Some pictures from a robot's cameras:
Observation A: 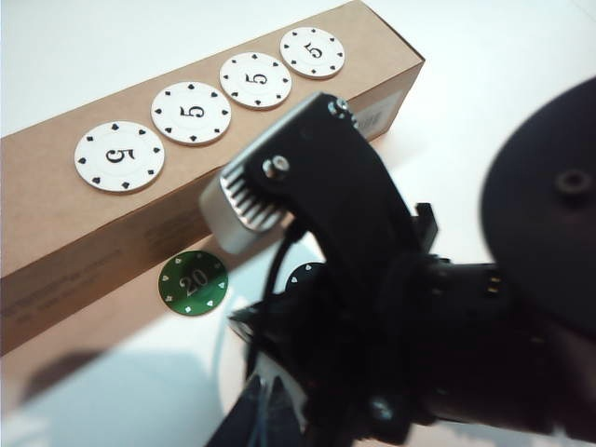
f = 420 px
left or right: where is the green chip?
Left.
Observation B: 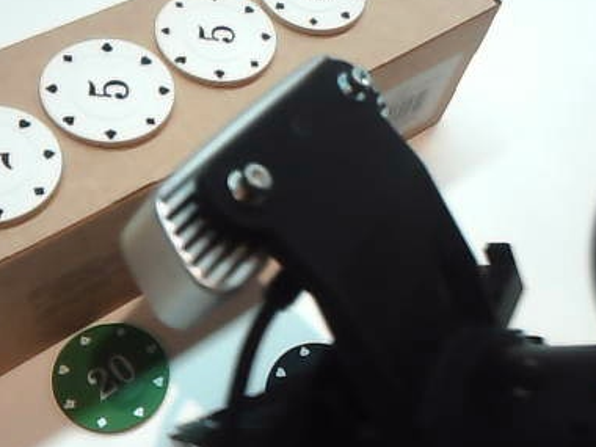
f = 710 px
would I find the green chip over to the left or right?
Left.
